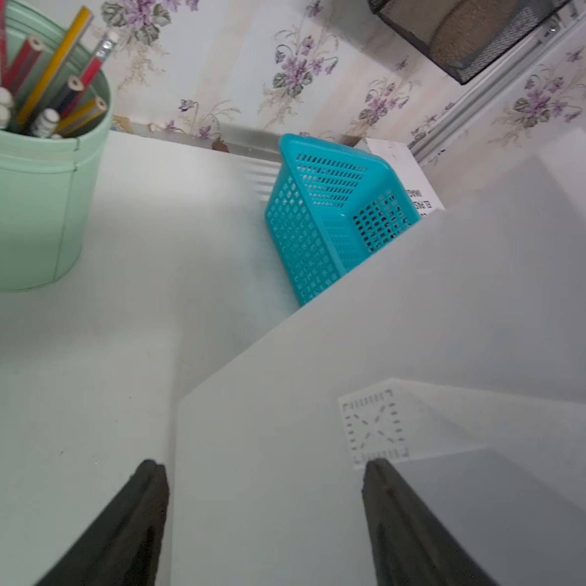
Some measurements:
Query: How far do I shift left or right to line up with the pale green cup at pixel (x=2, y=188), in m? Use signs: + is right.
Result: -0.146
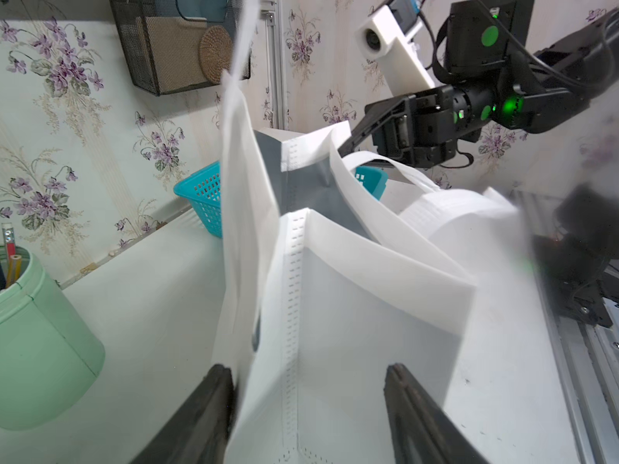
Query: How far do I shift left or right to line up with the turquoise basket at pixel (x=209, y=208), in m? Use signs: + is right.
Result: -0.182
